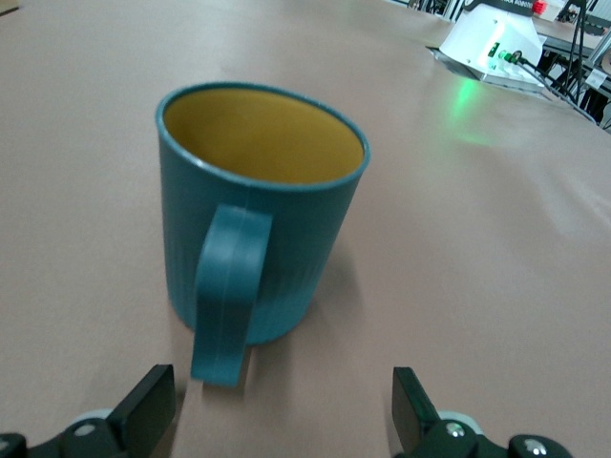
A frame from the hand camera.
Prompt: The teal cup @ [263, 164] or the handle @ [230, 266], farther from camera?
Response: The teal cup is further away.

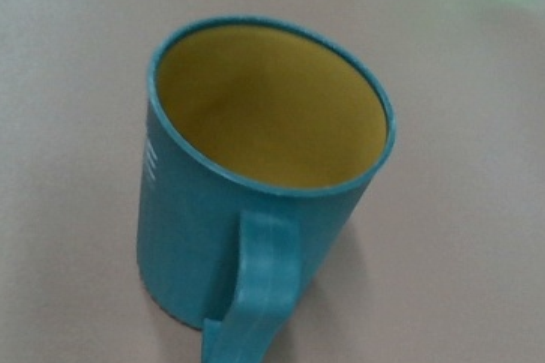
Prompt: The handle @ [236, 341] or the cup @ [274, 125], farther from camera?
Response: The cup is further away.

